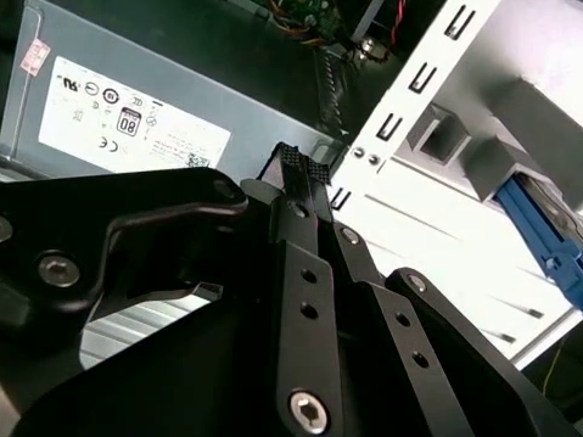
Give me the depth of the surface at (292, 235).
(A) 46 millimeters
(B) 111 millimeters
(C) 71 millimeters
(B) 111 millimeters

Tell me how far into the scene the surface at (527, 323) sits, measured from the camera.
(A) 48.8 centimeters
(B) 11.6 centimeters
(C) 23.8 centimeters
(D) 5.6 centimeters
(A) 48.8 centimeters

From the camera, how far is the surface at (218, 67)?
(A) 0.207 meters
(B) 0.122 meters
(A) 0.207 meters

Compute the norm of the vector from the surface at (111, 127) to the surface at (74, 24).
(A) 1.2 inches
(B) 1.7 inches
(B) 1.7 inches

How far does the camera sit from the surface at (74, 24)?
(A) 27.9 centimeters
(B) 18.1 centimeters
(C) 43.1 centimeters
(B) 18.1 centimeters

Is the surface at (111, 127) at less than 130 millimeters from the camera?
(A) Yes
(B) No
(B) No

